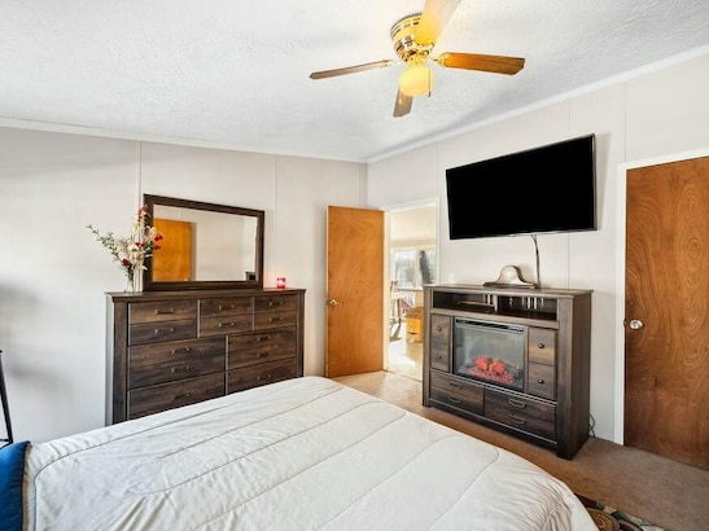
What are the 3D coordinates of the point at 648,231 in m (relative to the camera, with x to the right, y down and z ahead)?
(2.09, -0.25, 2.53)

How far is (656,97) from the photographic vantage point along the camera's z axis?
8.16ft

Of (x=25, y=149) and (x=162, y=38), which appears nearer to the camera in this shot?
(x=162, y=38)

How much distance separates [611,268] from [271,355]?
9.89 ft

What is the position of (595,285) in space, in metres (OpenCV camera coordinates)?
(1.88, 0.16, 2.78)

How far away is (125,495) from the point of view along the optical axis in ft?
3.52

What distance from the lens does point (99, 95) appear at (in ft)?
8.68

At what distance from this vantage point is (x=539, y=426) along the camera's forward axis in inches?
104

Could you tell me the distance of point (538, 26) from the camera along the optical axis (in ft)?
6.54

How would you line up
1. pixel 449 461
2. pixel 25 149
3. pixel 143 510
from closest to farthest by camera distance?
pixel 143 510 → pixel 449 461 → pixel 25 149

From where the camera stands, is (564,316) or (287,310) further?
(287,310)

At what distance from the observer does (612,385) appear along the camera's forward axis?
2.69 meters

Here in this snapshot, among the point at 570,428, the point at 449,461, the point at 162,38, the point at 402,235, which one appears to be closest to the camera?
the point at 449,461

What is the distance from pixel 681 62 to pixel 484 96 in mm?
1239

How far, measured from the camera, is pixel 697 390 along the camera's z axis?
7.69 ft

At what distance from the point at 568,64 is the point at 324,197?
2.79 metres

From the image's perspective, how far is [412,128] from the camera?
356 centimetres

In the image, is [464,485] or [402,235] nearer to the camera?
[464,485]

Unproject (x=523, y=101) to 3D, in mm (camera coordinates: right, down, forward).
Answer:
(1436, -1401, 3010)

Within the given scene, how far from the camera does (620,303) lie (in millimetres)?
2648

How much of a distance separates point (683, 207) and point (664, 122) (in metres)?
0.62

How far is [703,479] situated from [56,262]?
16.4 feet

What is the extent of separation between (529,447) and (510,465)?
1.66 metres
